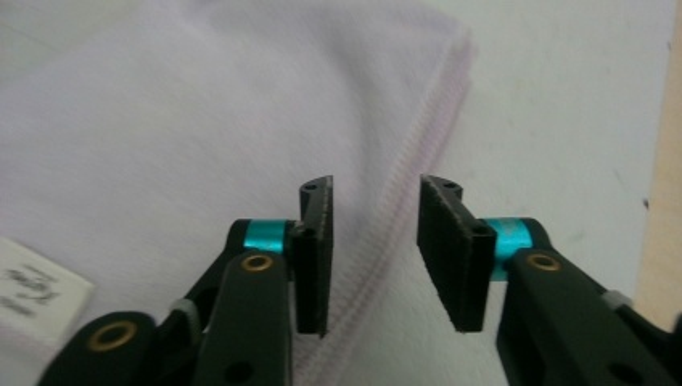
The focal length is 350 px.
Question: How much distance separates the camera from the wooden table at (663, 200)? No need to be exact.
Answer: I'd say 149 mm.

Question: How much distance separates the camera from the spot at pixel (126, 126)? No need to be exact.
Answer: I'd say 182 mm.

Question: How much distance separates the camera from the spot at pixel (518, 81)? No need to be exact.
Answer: I'd say 193 mm.

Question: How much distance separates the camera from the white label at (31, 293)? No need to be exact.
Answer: I'd say 134 mm.

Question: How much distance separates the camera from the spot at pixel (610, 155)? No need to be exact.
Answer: I'd say 163 mm.

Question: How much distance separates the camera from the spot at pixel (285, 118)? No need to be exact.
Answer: I'd say 176 mm.

